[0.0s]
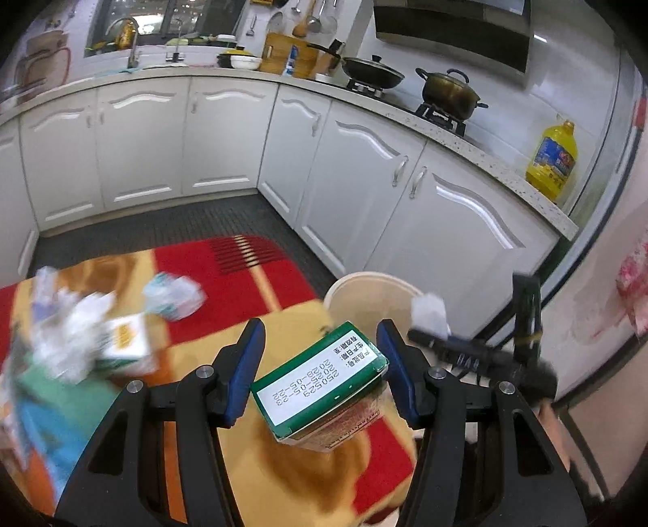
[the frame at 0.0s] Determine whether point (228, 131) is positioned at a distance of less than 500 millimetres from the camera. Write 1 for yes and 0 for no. 0
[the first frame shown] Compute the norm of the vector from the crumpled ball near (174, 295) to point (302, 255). About 930 millimetres.
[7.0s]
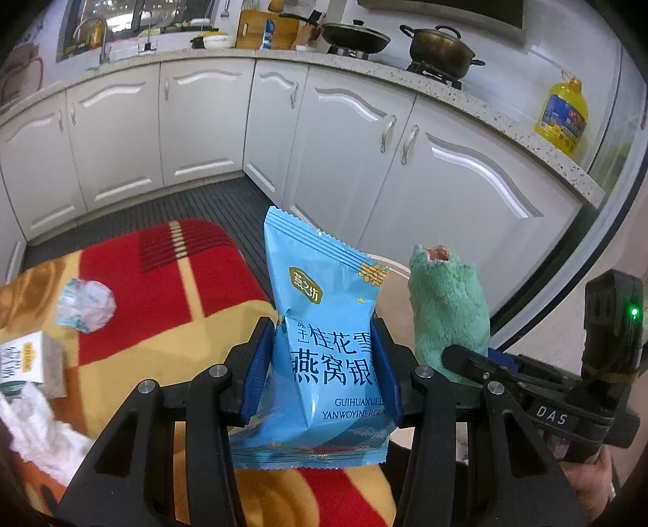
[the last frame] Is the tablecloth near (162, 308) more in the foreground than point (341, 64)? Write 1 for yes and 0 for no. 1
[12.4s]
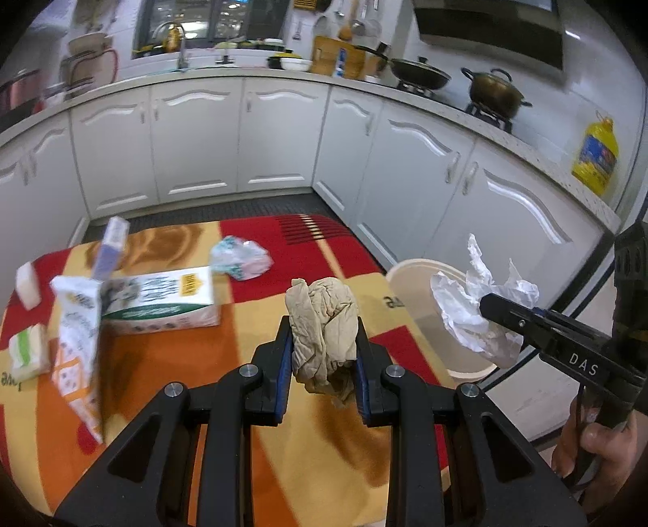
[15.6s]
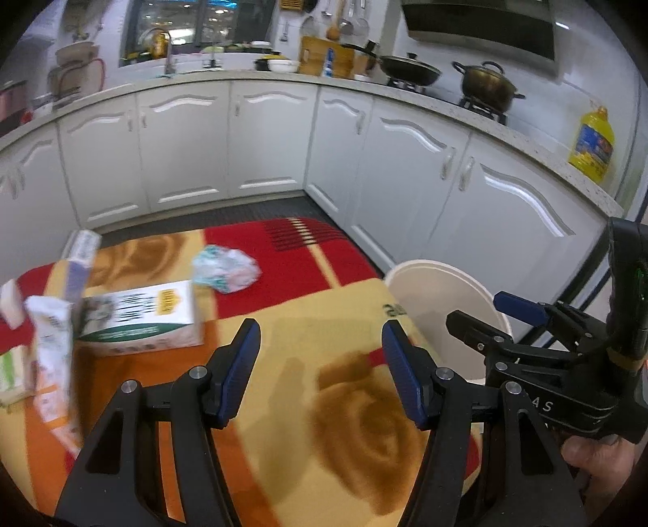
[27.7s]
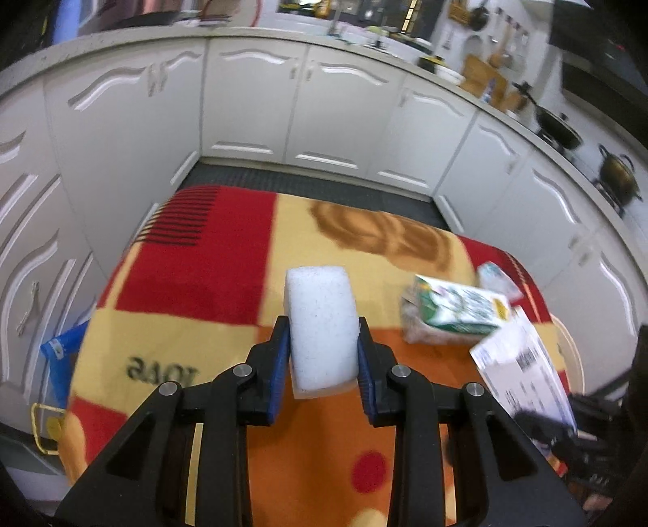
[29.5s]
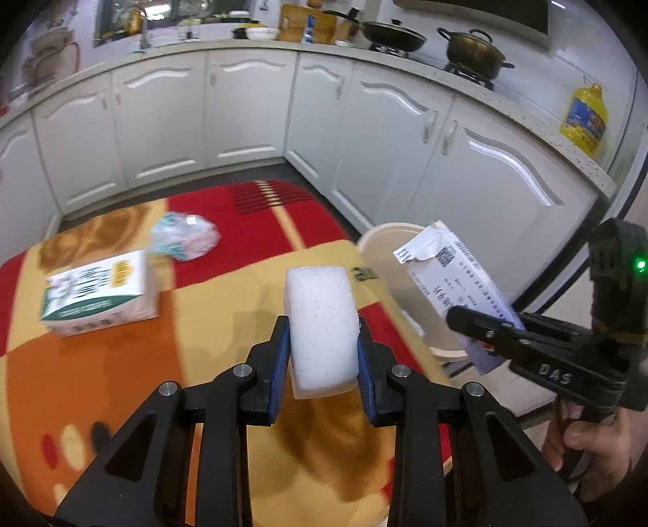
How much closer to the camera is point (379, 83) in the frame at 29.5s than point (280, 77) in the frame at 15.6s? 288 millimetres.
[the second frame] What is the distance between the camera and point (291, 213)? About 1049 millimetres.
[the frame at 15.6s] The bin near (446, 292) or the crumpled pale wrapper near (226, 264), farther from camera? The bin.
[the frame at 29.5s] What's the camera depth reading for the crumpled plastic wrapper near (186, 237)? About 205 millimetres.
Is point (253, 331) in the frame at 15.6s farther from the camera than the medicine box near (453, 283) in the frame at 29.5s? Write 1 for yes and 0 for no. 0
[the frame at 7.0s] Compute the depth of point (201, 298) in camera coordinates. About 206 millimetres.
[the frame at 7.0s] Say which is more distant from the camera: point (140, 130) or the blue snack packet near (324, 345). Point (140, 130).
